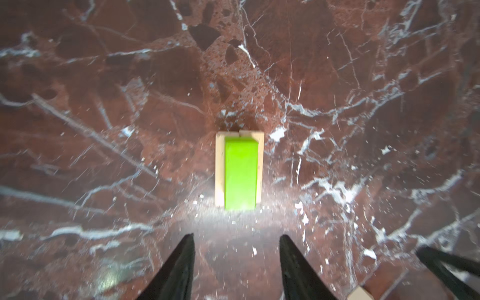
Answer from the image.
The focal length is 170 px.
Please state the horizontal and vertical adjustment that aligns the gripper's axis with the lime-green brick at column 240, row 147. Right 0.3 cm / up 2.5 cm
How much approach distance remains between the fingertips and the lime-green brick at column 240, row 147? ~6.9 cm
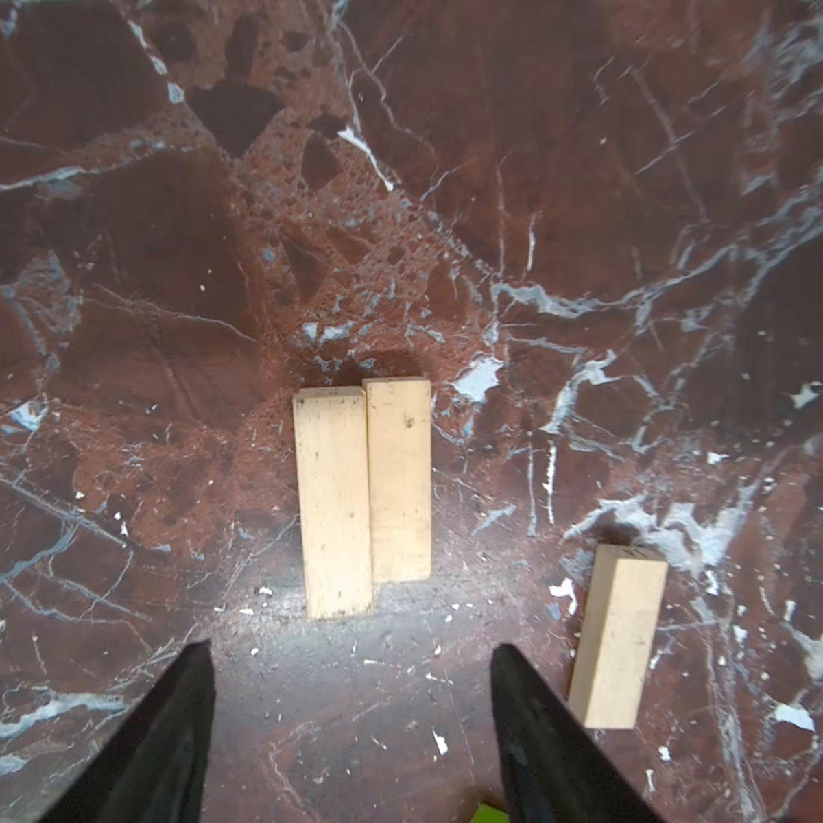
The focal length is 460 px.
How much approach distance remains between the fingertips and the plain light-wood plank at column 627, row 584? ~8.4 cm
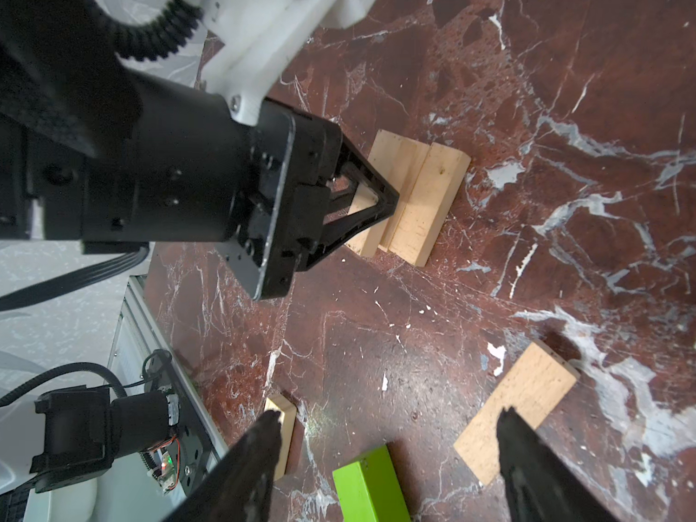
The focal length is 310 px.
How much approach distance remains between the fingertips and the lime-green brick at column 370, row 495? ~4.8 cm
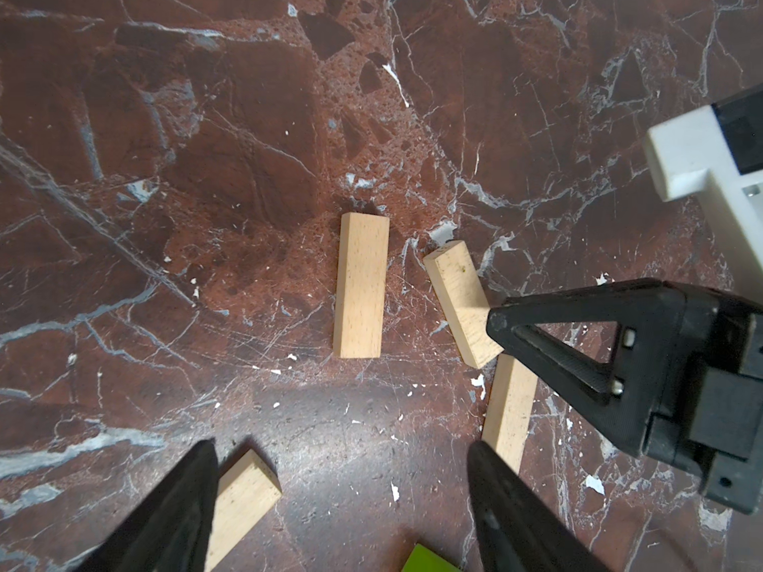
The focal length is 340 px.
How much approach distance remains between the fingertips and the plain light-wood plank at column 363, row 252? ~11.1 cm
